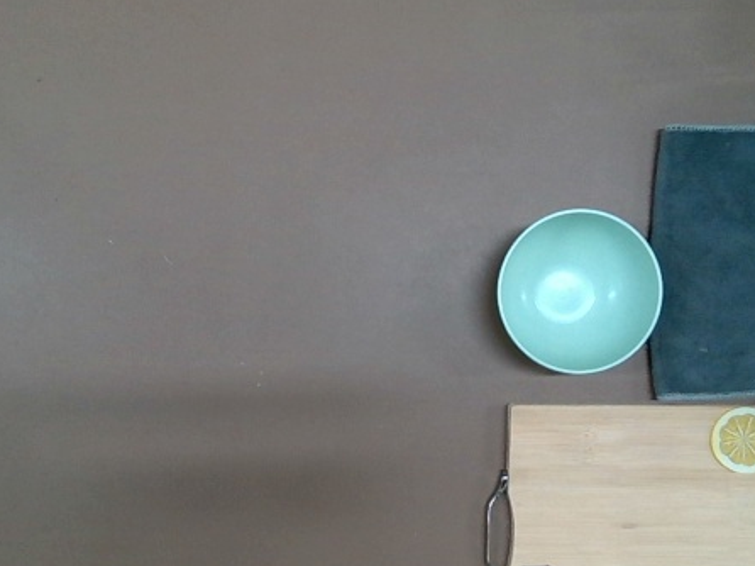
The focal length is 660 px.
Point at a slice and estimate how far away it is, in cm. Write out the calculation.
Position in the image: (743, 434)
Edge pixels: (745, 407), (745, 471)
Size in pixels = 471 - 407 = 64 px
True size ≈ 5.7 cm
Distance = focal length · true size / size in pixels = 660 · 5.7 / 64 = 58.8 cm
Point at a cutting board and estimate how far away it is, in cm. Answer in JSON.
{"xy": [661, 539], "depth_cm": 57.7}
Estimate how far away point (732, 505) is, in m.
0.57
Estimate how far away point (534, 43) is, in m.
0.57
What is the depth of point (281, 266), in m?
0.59
